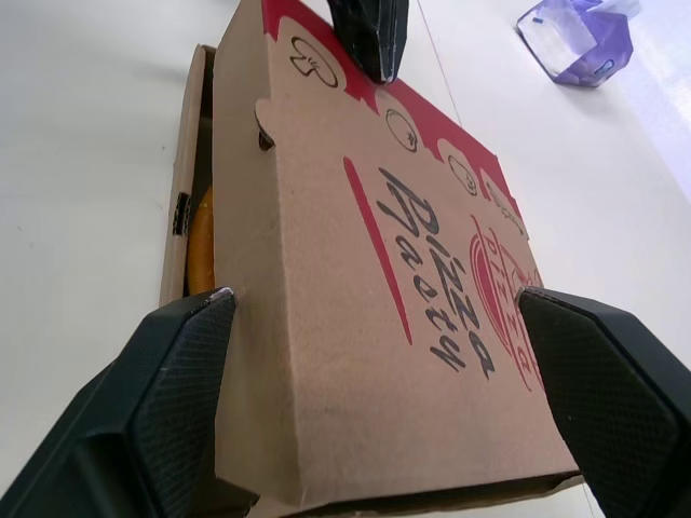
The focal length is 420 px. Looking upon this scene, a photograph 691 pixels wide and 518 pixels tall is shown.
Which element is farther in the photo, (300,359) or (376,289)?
(376,289)

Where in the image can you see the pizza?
(202, 243)

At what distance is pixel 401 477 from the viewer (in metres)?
0.091

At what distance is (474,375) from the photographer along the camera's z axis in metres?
0.134

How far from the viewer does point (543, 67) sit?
1.631 feet

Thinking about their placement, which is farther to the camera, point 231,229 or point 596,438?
point 231,229

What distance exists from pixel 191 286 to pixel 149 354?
0.268 feet

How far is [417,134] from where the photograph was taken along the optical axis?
0.616 feet

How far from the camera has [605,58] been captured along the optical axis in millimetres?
476

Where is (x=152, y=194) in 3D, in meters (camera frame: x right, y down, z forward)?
(-0.087, -0.030, 0.185)

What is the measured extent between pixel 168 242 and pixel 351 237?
93mm

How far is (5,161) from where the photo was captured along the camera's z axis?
0.534ft

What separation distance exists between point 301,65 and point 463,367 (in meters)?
0.112

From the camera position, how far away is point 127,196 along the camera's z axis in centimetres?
17.9

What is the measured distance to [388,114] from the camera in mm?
174

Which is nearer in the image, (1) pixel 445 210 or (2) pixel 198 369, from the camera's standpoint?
(2) pixel 198 369

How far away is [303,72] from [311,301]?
0.282 ft

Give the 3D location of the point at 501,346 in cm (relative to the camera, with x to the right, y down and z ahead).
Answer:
(5.8, 3.2, 15.9)
